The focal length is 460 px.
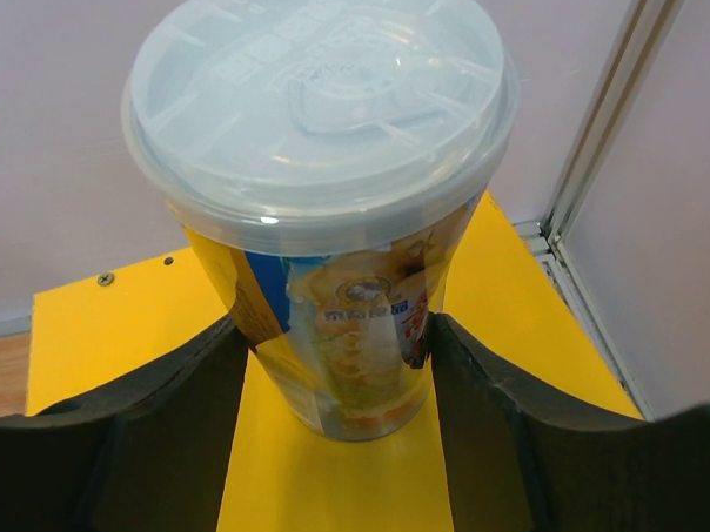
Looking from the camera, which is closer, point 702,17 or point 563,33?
point 702,17

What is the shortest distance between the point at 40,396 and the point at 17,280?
490 millimetres

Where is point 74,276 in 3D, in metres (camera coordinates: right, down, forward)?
(-0.367, 0.014, 0.597)

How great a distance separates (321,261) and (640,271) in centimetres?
55.6

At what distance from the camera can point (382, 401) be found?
0.13 m

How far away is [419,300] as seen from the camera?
0.274 ft

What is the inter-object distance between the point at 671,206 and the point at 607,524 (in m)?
0.49

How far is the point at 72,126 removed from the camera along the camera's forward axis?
1.382 feet

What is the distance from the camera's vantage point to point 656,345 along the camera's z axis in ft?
1.67

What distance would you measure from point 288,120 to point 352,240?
18 mm

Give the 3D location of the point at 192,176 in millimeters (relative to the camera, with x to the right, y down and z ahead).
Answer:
(-21, -12, 59)

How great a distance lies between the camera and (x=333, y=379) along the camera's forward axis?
4.26 inches

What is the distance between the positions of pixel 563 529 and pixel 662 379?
22.02 inches

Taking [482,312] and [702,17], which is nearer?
[482,312]

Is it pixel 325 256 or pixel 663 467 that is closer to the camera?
pixel 663 467

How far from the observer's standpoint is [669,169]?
1.435 ft

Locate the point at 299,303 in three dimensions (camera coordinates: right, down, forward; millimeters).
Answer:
(-9, 6, 74)

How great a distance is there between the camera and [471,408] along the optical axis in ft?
0.32

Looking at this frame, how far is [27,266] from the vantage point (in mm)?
566

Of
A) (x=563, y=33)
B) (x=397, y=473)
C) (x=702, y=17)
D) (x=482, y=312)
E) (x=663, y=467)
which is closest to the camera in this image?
(x=663, y=467)

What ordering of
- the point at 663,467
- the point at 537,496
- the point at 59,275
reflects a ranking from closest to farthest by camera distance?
the point at 663,467
the point at 537,496
the point at 59,275

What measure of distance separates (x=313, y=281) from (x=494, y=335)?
148 mm

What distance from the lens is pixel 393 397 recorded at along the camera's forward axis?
0.435ft
